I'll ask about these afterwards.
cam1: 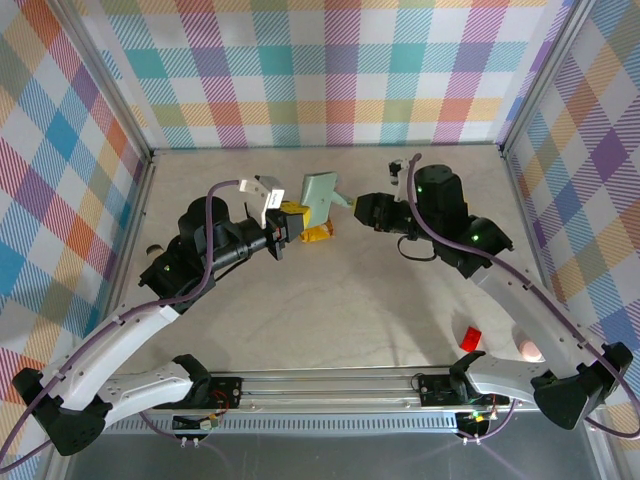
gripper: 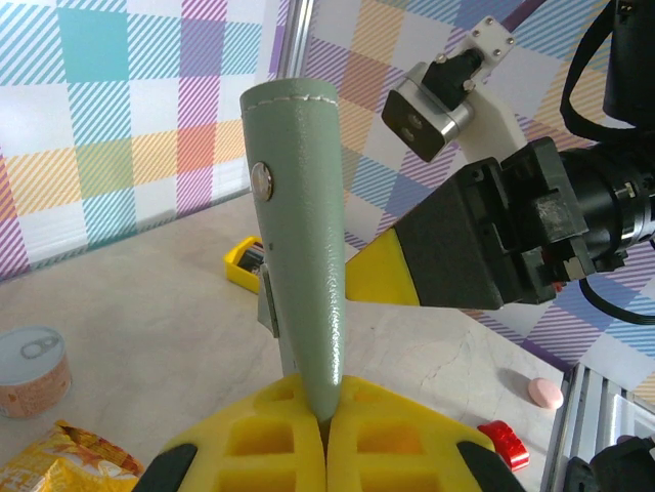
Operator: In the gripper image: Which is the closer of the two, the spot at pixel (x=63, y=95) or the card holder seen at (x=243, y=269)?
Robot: spot at pixel (x=63, y=95)
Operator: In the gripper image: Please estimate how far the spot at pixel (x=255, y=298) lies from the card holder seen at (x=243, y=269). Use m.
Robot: 0.053
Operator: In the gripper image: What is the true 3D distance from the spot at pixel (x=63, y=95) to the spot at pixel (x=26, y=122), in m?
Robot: 0.058
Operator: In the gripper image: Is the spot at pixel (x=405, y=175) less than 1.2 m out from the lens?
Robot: Yes.
